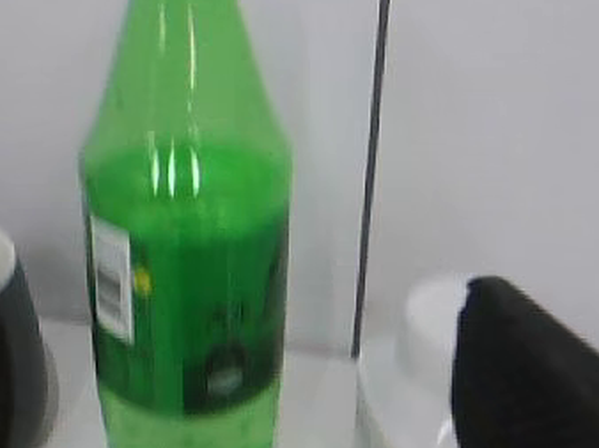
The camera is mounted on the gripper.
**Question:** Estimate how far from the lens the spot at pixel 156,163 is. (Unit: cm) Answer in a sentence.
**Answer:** The spot at pixel 156,163 sits 23.4 centimeters from the camera.

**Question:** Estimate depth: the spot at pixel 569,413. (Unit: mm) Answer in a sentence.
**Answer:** The spot at pixel 569,413 lies at roughly 89 millimeters from the camera.

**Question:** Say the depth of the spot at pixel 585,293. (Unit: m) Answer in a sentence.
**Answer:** The spot at pixel 585,293 sits 0.397 meters from the camera.

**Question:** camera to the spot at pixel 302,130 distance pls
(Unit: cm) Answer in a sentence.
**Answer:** In this image, the depth of the spot at pixel 302,130 is roughly 38.6 centimeters.

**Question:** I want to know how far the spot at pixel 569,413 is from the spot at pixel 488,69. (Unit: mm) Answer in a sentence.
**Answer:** The actual distance between the spot at pixel 569,413 and the spot at pixel 488,69 is close to 290 millimeters.

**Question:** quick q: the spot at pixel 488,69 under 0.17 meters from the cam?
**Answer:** nope

